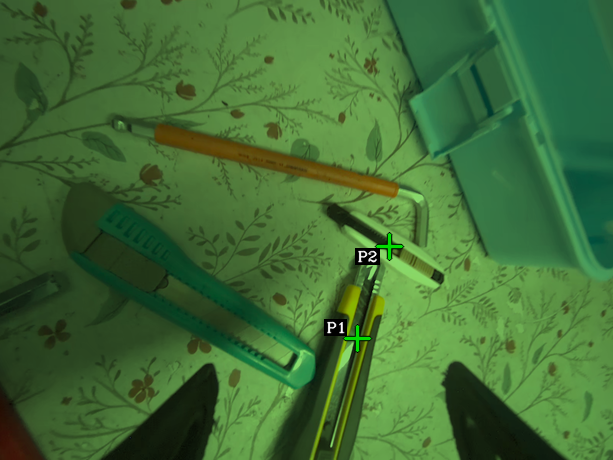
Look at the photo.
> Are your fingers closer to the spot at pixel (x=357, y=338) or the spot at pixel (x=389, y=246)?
Looks like the spot at pixel (x=357, y=338).
